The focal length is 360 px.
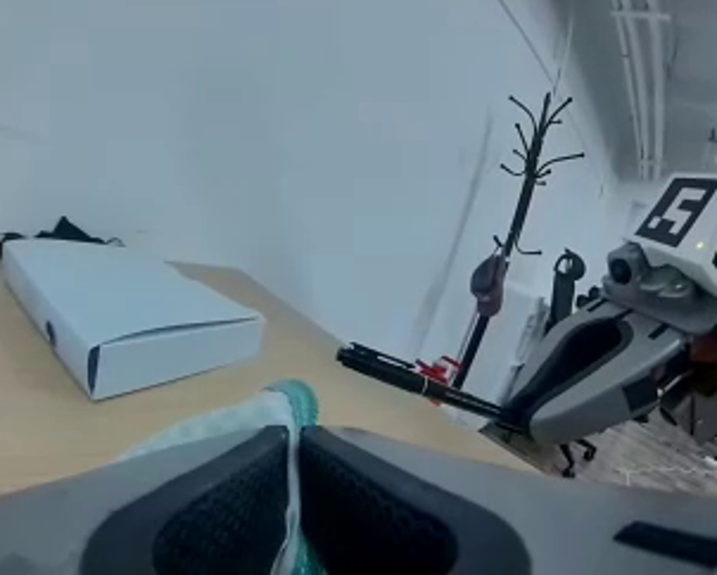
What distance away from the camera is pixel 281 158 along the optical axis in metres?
0.87

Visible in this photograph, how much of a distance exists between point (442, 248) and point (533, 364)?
136.0cm

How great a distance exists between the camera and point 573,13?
1942 mm

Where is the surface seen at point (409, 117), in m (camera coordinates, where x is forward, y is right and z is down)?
(1.151, 0.188, -0.570)

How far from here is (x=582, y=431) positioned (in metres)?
0.19

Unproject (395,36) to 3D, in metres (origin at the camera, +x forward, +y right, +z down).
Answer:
(0.987, 0.144, -0.779)

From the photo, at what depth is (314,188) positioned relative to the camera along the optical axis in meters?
0.98

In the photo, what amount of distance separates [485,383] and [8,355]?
6.768 ft

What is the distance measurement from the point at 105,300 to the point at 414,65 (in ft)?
3.86

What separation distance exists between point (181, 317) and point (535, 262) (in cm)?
256.2

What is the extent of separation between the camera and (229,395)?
0.37 meters

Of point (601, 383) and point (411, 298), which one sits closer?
point (601, 383)

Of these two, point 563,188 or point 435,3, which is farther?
point 563,188

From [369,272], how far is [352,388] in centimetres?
81.1

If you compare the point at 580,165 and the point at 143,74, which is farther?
the point at 580,165

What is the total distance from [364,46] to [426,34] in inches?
12.48

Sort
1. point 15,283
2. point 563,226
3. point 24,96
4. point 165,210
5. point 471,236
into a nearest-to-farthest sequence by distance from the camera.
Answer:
point 15,283
point 24,96
point 165,210
point 471,236
point 563,226

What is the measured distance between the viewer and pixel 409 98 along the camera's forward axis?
1122 millimetres

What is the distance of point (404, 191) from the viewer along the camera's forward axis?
4.129 feet

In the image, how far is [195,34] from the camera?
0.60 m

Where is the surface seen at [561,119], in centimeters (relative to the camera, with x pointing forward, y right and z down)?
(212.5, 136.5, -104.9)

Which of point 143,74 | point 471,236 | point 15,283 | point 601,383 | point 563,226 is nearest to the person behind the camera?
point 601,383

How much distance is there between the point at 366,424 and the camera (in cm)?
41.1
